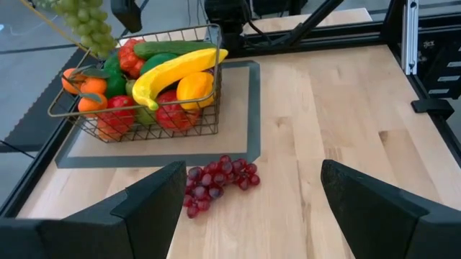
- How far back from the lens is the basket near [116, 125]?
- 41.8 centimetres
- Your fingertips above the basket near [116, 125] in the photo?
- no
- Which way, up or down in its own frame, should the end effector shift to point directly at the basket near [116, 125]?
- down
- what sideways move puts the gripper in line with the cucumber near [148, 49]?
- left 16.7 centimetres
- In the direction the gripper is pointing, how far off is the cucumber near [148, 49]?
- 35.8 centimetres
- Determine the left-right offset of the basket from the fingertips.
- left 22.0 centimetres
